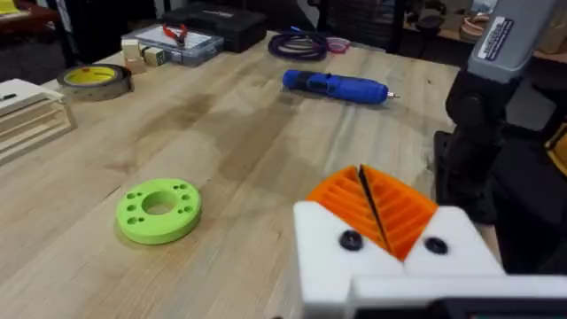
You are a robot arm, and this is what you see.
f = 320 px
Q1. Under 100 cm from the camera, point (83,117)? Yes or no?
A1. Yes.

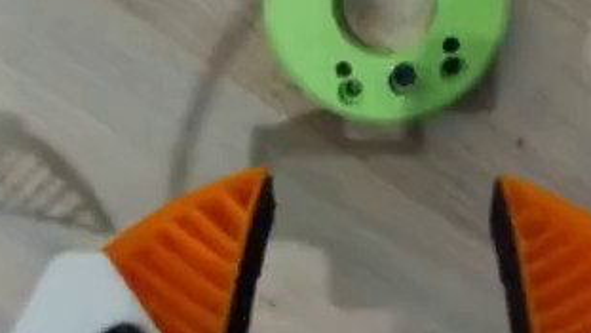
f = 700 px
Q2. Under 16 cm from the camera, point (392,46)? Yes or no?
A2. No.

